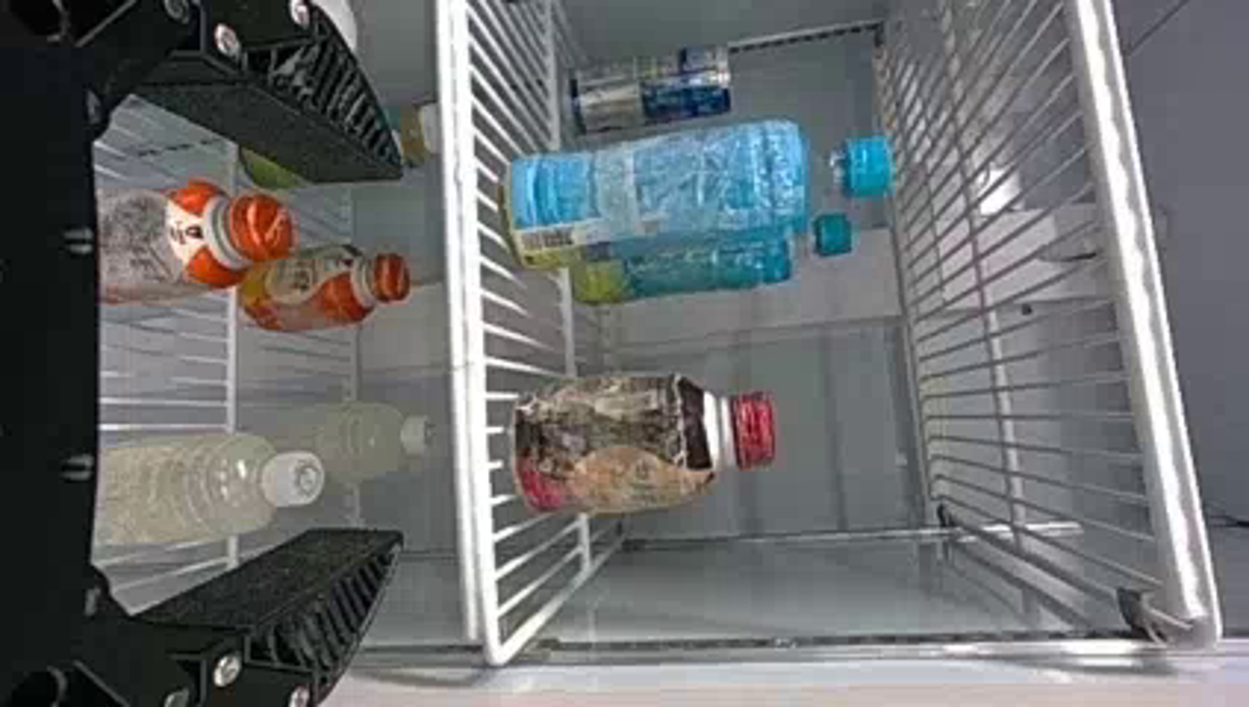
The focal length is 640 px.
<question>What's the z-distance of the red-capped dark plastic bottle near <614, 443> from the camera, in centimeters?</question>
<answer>approximately 30.6 centimeters</answer>
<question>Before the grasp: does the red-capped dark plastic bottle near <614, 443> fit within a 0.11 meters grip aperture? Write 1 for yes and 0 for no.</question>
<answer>1</answer>
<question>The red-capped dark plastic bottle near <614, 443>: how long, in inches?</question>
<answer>approximately 5.0 inches</answer>
